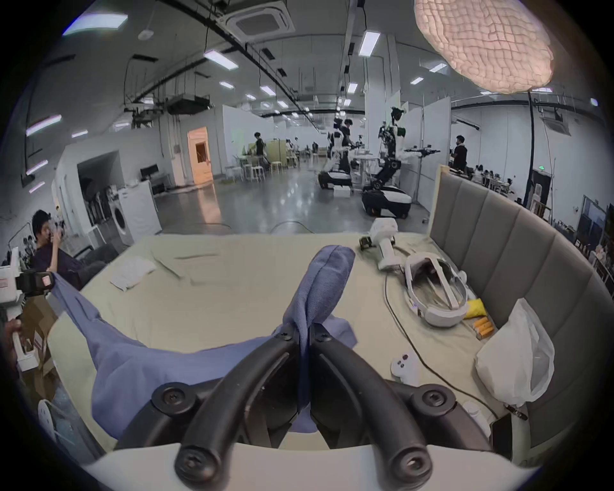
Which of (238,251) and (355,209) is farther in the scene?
(355,209)

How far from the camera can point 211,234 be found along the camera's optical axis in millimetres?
2132

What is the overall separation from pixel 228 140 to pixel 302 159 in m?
2.945

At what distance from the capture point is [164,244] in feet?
3.005

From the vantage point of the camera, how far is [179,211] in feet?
10.716

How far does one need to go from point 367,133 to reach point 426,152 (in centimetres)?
361.8

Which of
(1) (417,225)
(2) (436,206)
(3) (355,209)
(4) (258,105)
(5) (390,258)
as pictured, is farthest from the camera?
(4) (258,105)

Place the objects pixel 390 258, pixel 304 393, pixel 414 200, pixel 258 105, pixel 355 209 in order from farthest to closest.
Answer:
pixel 258 105 → pixel 414 200 → pixel 355 209 → pixel 390 258 → pixel 304 393

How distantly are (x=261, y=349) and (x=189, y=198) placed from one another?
210.87 inches

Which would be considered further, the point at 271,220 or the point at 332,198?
the point at 332,198

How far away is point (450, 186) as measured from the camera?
0.625 meters

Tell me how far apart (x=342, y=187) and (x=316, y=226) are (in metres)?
1.484

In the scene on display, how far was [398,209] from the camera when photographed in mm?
2237

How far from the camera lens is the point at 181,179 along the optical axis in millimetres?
5949

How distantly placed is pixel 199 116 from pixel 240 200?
5.359 m

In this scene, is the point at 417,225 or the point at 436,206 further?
the point at 417,225

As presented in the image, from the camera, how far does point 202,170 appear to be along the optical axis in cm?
626.5

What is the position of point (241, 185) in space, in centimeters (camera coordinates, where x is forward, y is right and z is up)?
(467.2, -181.6, 166.6)

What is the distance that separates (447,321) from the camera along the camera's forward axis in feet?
1.228

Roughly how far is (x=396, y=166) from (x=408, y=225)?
2.670 feet

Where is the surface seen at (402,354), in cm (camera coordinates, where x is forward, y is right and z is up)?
(34.3, 22.7, -25.9)

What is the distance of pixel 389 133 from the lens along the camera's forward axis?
1.919 meters

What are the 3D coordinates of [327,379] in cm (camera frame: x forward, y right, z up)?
(6.7, 0.9, -6.0)
